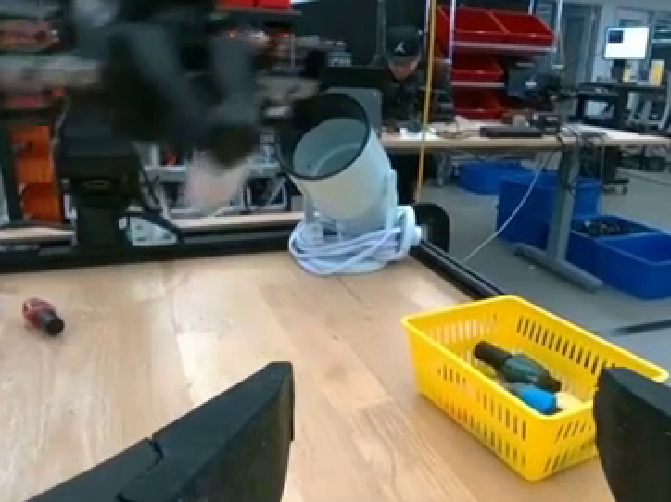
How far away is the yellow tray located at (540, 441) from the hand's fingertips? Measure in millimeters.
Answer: 257
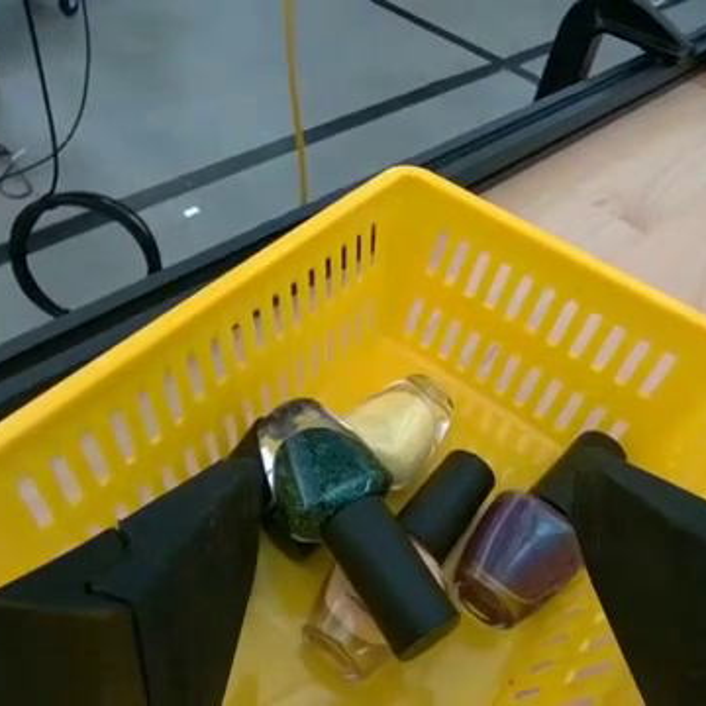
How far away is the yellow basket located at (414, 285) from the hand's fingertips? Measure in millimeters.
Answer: 97
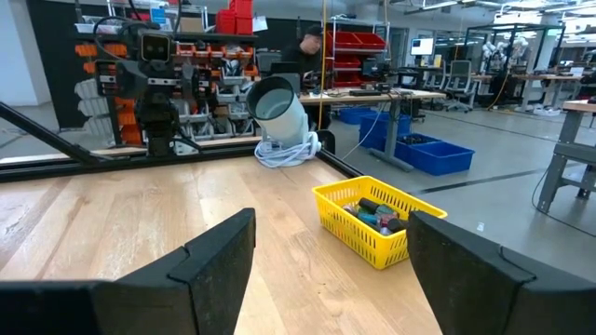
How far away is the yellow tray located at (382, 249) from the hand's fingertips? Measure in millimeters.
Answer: 259
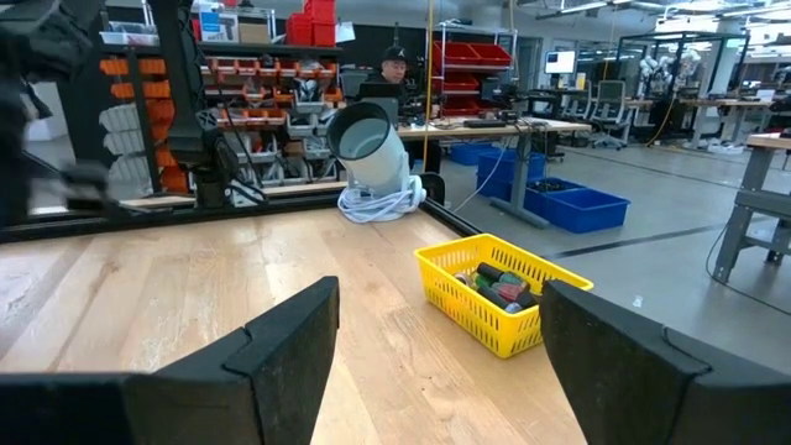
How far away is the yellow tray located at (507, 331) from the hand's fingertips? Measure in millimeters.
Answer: 259
